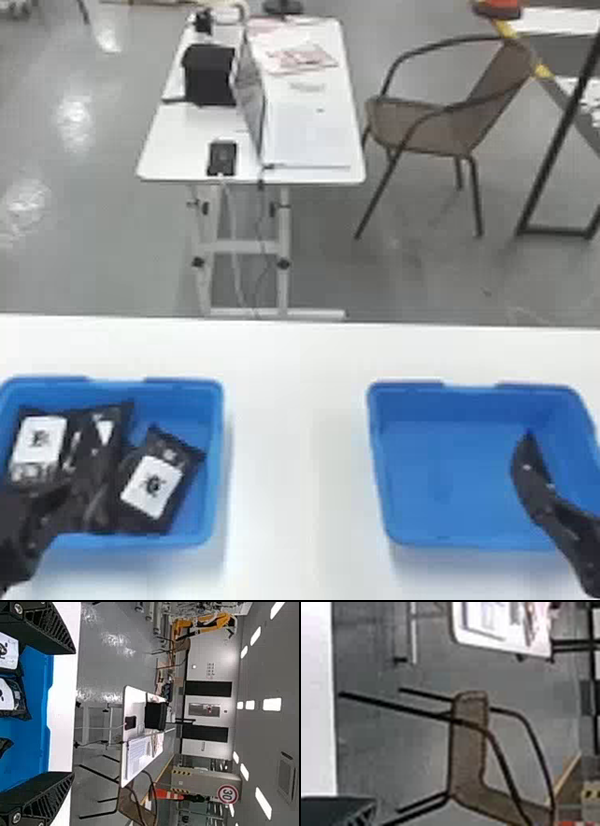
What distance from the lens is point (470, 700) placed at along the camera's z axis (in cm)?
202.1

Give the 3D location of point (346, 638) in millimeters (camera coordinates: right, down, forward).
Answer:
(-389, -298, 2065)

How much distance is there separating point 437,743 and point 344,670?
37.43 inches

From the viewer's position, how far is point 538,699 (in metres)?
5.634

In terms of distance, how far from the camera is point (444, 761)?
2.986 meters

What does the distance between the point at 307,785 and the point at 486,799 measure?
59.80 inches

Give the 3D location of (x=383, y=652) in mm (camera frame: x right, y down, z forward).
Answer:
(-282, -278, 2338)

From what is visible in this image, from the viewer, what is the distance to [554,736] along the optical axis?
6502mm

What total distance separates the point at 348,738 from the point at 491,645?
2.880 ft

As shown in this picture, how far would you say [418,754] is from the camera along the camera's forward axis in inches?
104.46

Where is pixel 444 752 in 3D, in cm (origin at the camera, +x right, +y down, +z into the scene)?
(-1.8, 21.2, 298.4)

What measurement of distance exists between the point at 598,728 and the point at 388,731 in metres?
6.584

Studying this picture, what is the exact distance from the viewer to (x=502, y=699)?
13.768 feet

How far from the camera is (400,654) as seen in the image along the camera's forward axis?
8.144 ft

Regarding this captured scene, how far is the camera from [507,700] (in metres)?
4.364

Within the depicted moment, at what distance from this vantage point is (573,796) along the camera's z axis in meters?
7.578
